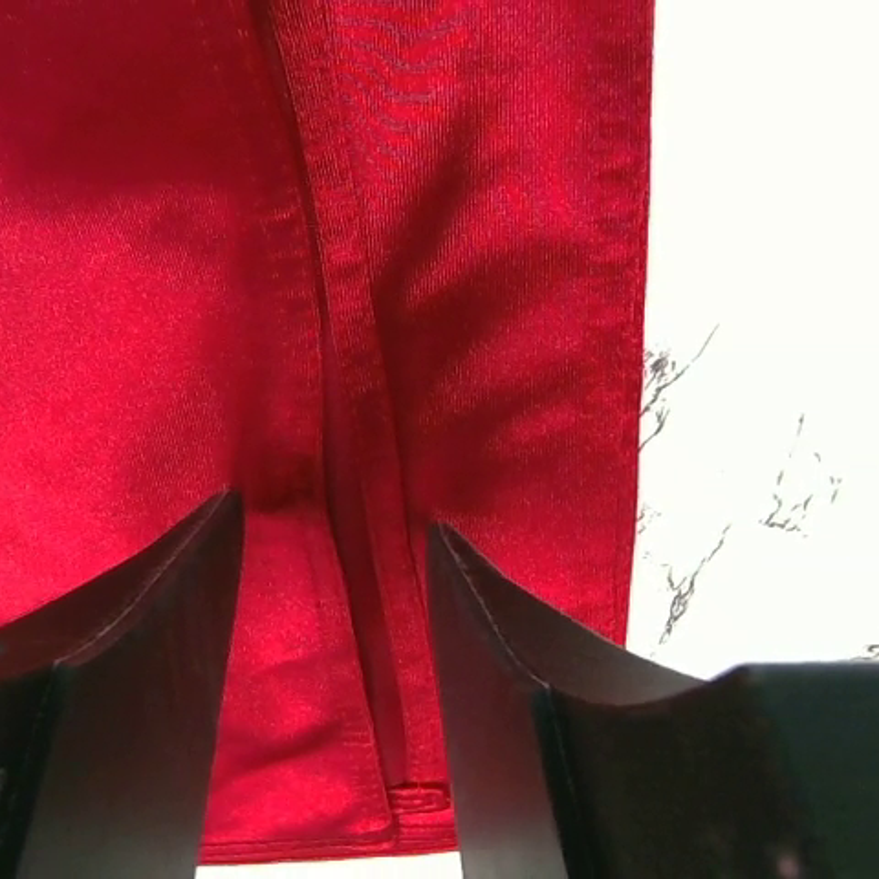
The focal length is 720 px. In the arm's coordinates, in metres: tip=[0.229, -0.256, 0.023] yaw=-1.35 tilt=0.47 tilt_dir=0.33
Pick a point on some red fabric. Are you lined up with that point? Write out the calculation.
Red fabric: at (114, 260)
Where the gripper would land: (327, 526)
Error right in the image ≈ -0.039 m
Error up in the image ≈ 0.056 m
Image right, in the arm's axes = (cos(yaw), sin(yaw)) = (cos(-1.35), sin(-1.35)) = (0.219, -0.976)
Image up, in the arm's axes = (-sin(yaw), cos(yaw)) = (0.976, 0.219)
Move = error right × image right + error up × image up = -0.039 × (0.219, -0.976) + 0.056 × (0.976, 0.219) = (0.046, 0.050) m
New position = tip + move = (0.229, -0.256) + (0.046, 0.050) = (0.275, -0.206) m
Distance to move = √(0.046² + 0.050²) = 0.068 m
Lined up (within 0.02 m)? 0.068 ≥ 0.02, so no
